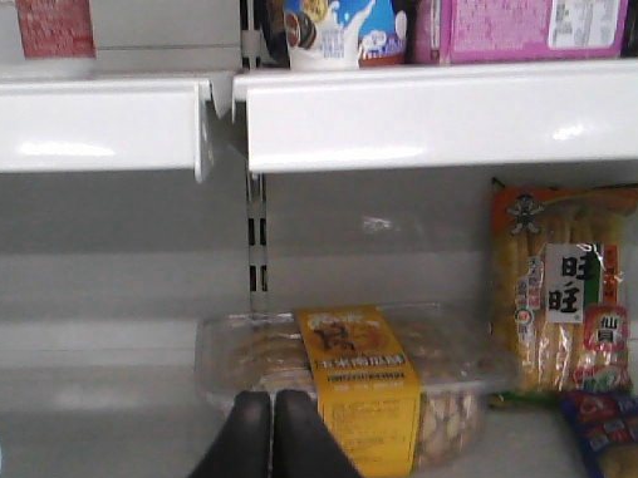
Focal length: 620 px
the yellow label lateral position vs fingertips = right 7 cm
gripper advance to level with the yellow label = 29 cm
